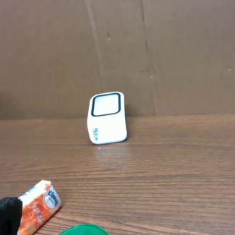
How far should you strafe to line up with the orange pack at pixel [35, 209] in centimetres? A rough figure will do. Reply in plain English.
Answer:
The left-right offset of the orange pack at pixel [35, 209] with respect to the end effector is 14 centimeters to the left.
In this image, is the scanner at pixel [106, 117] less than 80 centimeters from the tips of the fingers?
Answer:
yes
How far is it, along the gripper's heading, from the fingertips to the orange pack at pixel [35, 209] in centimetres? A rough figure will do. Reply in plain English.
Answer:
The remaining forward travel before the fingers are even with the orange pack at pixel [35, 209] is 18 centimeters.
